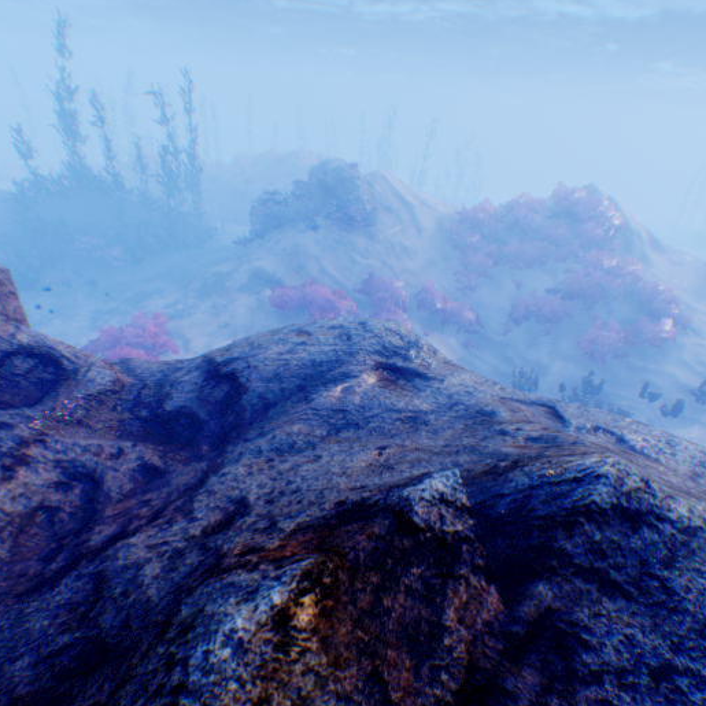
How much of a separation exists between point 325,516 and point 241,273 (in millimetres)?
15173

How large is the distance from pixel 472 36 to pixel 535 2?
9777mm

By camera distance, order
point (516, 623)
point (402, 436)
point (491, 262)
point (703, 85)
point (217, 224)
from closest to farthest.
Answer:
point (516, 623)
point (402, 436)
point (491, 262)
point (217, 224)
point (703, 85)

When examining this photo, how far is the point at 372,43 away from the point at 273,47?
12.8 meters

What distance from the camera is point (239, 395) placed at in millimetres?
4961

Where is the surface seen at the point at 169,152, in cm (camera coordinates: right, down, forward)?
(-826, -902, 2115)

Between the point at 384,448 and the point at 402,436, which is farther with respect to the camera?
the point at 402,436

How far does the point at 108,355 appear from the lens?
455 inches

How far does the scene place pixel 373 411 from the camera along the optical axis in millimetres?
4617

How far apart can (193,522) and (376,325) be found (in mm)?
3410

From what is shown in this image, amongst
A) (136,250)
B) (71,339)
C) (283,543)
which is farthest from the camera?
(136,250)

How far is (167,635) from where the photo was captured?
172 centimetres

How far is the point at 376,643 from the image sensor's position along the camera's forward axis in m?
1.74

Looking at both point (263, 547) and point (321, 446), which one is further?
point (321, 446)

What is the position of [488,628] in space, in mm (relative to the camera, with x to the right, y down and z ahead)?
(705, 1425, 2140)

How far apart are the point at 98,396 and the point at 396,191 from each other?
54.6ft

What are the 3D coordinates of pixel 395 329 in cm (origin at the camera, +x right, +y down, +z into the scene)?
(58, -29, 576)

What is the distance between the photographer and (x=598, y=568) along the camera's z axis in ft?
7.76

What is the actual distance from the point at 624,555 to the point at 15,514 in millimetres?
4423

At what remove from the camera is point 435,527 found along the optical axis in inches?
79.3

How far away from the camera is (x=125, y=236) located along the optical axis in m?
21.5

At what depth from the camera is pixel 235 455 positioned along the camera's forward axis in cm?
413
